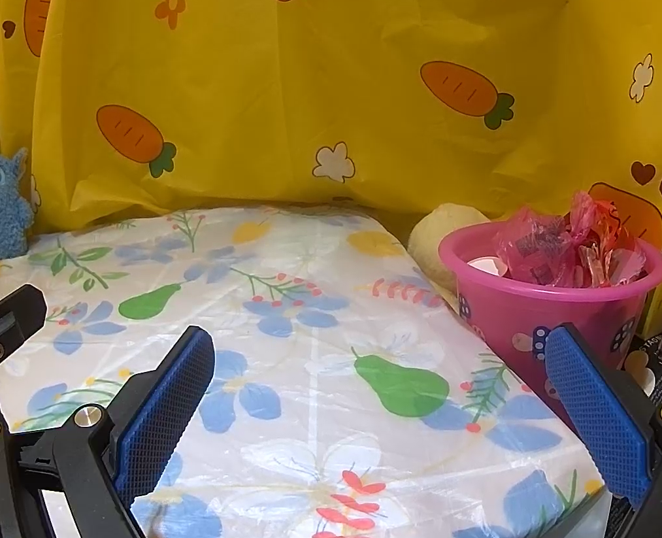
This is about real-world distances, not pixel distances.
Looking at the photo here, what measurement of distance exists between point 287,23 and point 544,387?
1.705 feet

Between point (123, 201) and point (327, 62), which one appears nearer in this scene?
point (327, 62)

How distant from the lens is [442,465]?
9.11 inches

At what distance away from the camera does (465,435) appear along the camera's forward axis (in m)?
0.253

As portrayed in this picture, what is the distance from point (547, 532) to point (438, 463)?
3.44 inches

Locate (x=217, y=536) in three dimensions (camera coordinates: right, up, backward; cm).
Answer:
(-6.9, -15.4, -18.8)

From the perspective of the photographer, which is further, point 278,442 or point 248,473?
point 278,442

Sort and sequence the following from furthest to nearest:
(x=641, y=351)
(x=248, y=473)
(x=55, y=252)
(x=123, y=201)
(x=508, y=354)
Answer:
(x=123, y=201) → (x=55, y=252) → (x=641, y=351) → (x=508, y=354) → (x=248, y=473)

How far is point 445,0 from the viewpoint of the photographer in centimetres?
52.1

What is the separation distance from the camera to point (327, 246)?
53.1 centimetres

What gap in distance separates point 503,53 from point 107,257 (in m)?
0.695

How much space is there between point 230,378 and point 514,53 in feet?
2.045

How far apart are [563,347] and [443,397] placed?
0.216 m

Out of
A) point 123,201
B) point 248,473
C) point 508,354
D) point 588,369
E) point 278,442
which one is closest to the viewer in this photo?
point 588,369

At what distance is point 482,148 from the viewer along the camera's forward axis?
640mm

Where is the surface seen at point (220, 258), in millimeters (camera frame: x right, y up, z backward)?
(-149, 12, -531)

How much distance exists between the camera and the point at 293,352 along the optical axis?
353 mm

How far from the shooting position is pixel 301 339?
0.369 meters

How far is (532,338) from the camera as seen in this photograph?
30.7cm

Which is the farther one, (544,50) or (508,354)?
(544,50)

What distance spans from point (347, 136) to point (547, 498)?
515 millimetres

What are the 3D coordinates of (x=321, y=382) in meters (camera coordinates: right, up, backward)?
(-0.009, -0.091, -0.317)

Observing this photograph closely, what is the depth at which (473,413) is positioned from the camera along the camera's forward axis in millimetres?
270
